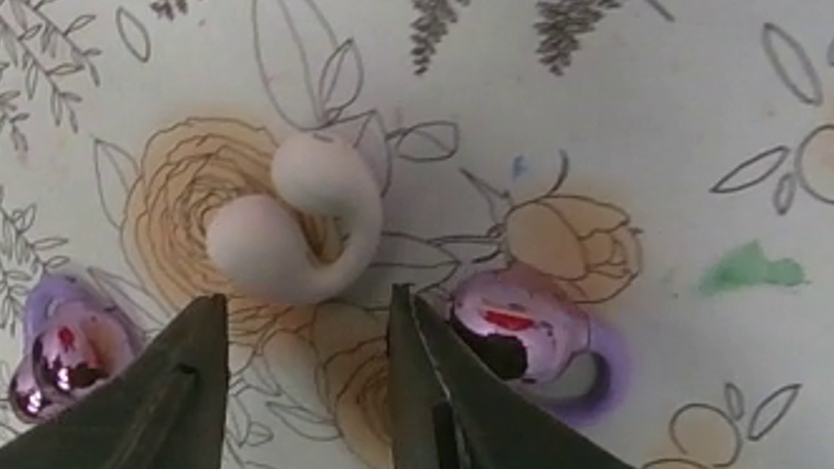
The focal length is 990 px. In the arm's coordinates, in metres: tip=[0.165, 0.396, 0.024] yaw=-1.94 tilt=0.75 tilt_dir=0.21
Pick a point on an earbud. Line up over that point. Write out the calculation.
Earbud: at (257, 247)
Where the gripper would land: (325, 308)
Gap right in the picture ≈ -0.008 m
Gap up in the picture ≈ 0.011 m
Picture right, in the arm's axes = (cos(yaw), sin(yaw)) = (cos(-1.94), sin(-1.94)) = (-0.361, -0.933)
Picture up, in the arm's axes = (-sin(yaw), cos(yaw)) = (0.933, -0.361)
Move = gap right * picture right + gap up * picture up = -0.008 * (-0.361, -0.933) + 0.011 * (0.933, -0.361) = (0.013, 0.003) m
Target = tip + move = (0.165, 0.396) + (0.013, 0.003) = (0.178, 0.399) m
Length of the move = sqrt(0.013^2 + 0.003^2) = 0.013 m
Lined up before the move (within 0.02 m)? 0.013 < 0.02, so yes
